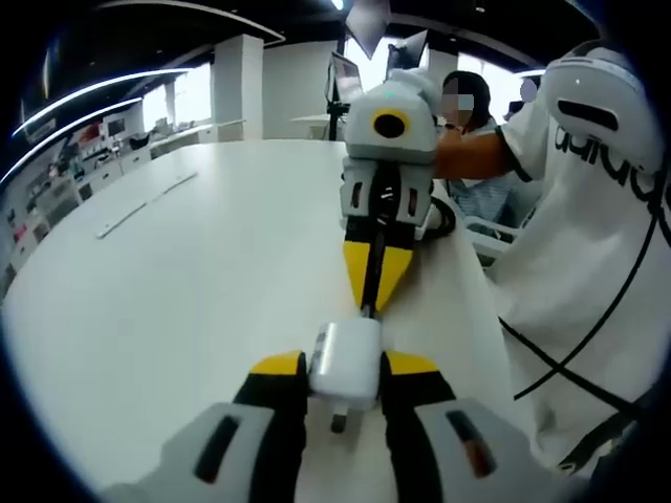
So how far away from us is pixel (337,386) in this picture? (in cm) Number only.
8.6
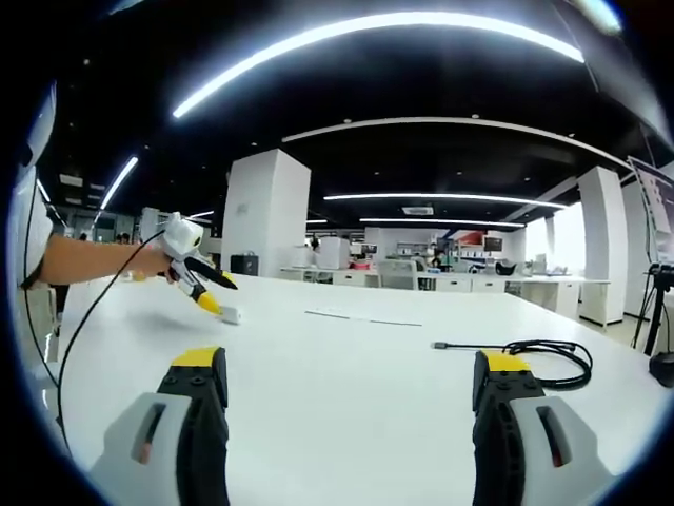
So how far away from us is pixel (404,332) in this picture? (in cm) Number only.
42.9
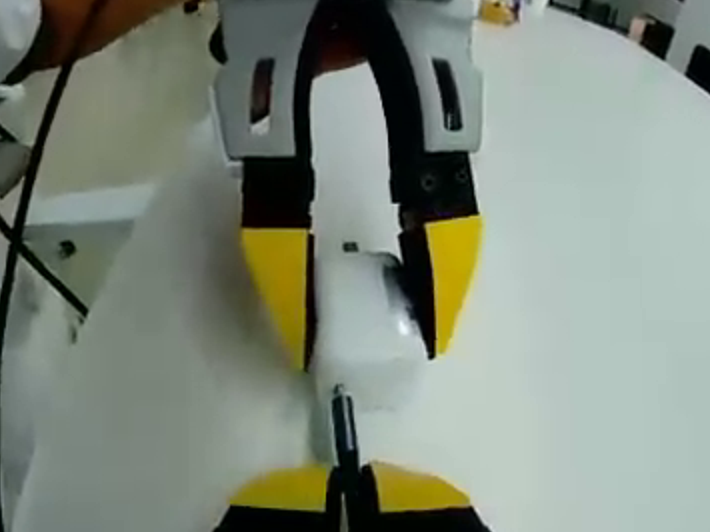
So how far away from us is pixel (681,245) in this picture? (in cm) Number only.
25.7
